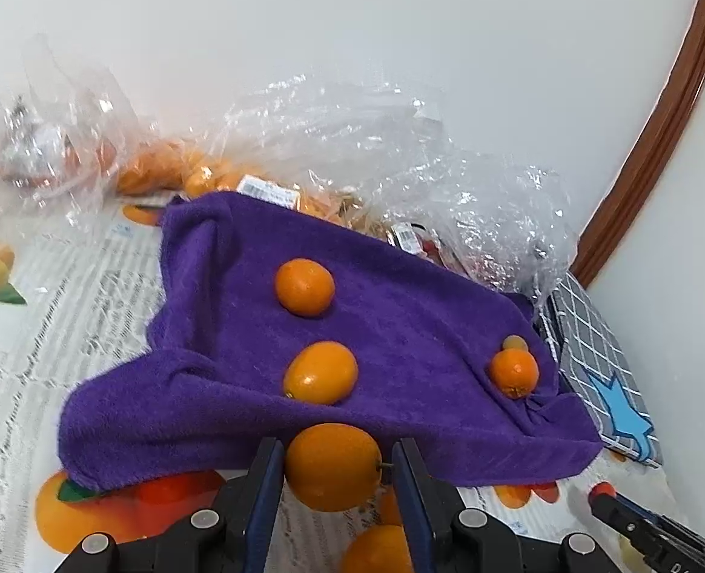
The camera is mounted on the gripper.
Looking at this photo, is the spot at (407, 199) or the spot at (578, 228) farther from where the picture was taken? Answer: The spot at (578, 228).
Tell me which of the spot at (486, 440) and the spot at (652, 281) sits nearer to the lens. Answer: The spot at (486, 440).
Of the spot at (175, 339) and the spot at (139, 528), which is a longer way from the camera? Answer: The spot at (175, 339).
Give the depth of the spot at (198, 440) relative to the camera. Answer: 12.6 centimeters.
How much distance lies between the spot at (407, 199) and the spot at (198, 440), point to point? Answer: 35.8 centimeters.
